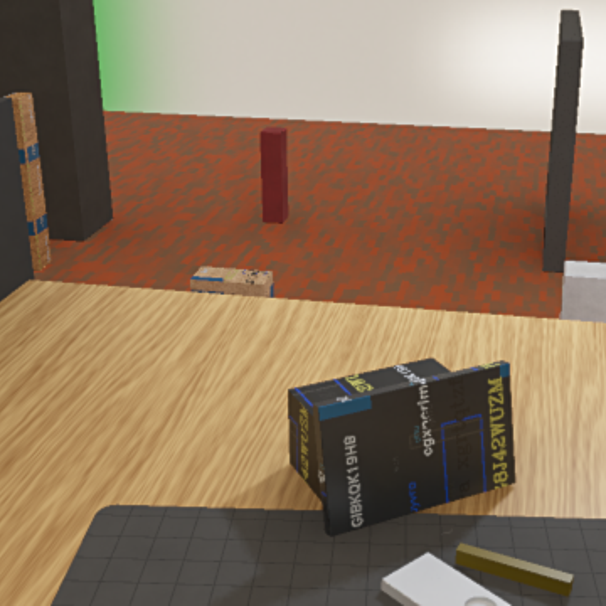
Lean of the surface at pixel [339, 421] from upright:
11 degrees
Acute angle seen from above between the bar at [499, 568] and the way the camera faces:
61 degrees
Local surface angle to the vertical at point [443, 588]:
90 degrees
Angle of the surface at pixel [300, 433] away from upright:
0 degrees
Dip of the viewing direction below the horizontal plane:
23 degrees
